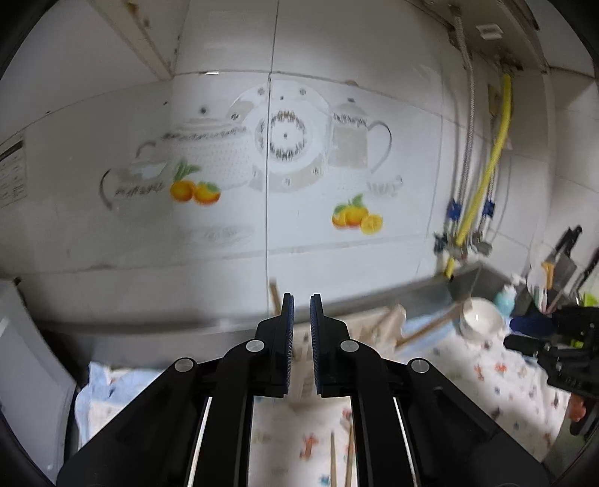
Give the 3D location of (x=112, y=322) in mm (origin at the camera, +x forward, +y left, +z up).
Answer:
(277, 325, -137)

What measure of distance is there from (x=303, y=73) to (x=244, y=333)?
1.261 feet

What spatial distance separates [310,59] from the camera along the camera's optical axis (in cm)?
23.7

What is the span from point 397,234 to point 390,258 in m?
0.049

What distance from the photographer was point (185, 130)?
22.8 centimetres

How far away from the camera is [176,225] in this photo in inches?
10.59

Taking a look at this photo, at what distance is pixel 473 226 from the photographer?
0.463 metres

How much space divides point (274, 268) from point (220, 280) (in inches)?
3.23

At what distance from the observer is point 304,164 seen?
29.5 centimetres

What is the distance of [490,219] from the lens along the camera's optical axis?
1.705 ft

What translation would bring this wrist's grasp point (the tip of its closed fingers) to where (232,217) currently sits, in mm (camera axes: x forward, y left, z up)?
(161, 90, 67)

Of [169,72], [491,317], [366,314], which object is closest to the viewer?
[169,72]

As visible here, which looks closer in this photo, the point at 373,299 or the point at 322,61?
the point at 322,61

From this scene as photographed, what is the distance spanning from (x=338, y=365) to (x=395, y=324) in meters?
0.314

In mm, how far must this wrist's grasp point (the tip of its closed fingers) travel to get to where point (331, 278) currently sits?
263

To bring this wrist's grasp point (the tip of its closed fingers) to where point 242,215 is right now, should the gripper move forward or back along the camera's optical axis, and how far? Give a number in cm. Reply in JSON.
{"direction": "forward", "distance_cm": 16.5}

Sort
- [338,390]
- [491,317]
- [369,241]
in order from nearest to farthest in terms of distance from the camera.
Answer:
[338,390], [369,241], [491,317]

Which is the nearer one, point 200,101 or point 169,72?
point 169,72

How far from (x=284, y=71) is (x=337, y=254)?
0.937 ft

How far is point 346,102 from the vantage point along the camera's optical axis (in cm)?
27.7

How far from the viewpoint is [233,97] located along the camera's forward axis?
0.231 meters

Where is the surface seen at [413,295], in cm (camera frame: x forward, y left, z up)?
(46.0, -24.9, -11.7)

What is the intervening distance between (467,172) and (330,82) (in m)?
0.313

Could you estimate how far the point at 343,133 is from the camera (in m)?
0.295

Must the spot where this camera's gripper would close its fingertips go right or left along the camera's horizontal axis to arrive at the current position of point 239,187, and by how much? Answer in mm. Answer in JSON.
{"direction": "left", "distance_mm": 79}

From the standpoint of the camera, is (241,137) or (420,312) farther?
(420,312)

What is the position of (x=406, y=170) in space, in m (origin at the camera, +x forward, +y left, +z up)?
(0.353, -0.179, 0.123)
